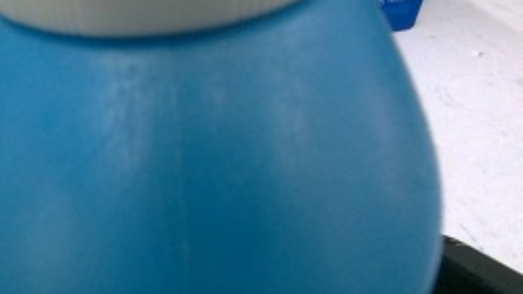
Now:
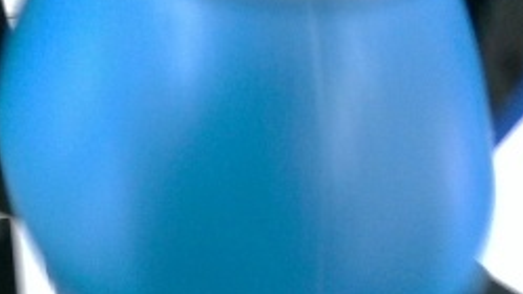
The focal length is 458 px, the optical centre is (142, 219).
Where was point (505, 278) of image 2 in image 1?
[443, 108]
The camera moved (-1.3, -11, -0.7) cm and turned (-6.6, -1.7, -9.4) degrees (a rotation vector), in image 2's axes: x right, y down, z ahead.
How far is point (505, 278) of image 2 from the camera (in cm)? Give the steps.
In image 1: (443, 108)
Lens distortion: small
With the camera's turn undone = (443, 108) rotated by (6.6, 1.7, 9.4) degrees = (492, 103)
Parallax in y = 103 - 278 = -175 px
Pixels from centre = 103 - 219 = -116 px
Depth = (focal length * move down - pixels from centre * move ahead) / parallax = (458 * (-11) - (-116) * (-0.7)) / (-175) = (-5038 - 81.2) / (-175) = -5119.2 / (-175) = 29.3 cm
